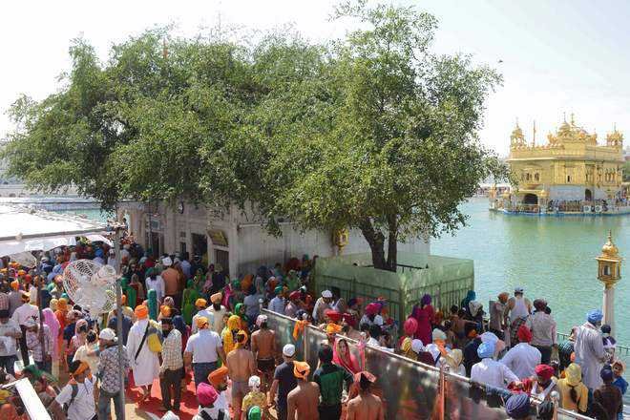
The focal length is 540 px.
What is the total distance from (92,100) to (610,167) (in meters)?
76.1

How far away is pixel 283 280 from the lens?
1144 cm

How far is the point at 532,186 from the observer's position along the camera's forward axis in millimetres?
73625

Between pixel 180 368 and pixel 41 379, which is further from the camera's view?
pixel 180 368

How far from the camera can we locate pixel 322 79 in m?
14.0

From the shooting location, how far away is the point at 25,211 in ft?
22.7

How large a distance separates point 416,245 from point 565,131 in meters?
64.1

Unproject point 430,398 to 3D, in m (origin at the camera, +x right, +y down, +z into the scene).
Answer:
(1.18, 1.93, 5.52)

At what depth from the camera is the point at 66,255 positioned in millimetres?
14867

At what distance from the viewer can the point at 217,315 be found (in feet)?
27.1

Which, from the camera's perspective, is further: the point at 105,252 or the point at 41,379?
the point at 105,252

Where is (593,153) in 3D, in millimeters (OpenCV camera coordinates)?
(37244, -7602, 72375)

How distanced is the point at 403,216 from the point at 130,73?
37.4ft

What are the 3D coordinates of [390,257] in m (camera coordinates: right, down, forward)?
(1.64, 1.02, 11.69)

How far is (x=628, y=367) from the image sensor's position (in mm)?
10289

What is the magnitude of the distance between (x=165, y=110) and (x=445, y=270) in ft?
25.5

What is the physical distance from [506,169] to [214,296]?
20.2 feet

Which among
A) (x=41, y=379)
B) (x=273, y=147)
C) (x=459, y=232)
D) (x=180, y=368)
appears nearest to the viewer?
(x=41, y=379)

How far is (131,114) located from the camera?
46.7ft

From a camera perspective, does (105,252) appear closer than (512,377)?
No

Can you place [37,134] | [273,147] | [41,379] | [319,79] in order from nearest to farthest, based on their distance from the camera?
[41,379]
[273,147]
[319,79]
[37,134]

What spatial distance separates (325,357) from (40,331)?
399 cm

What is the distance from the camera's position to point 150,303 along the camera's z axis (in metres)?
10.1
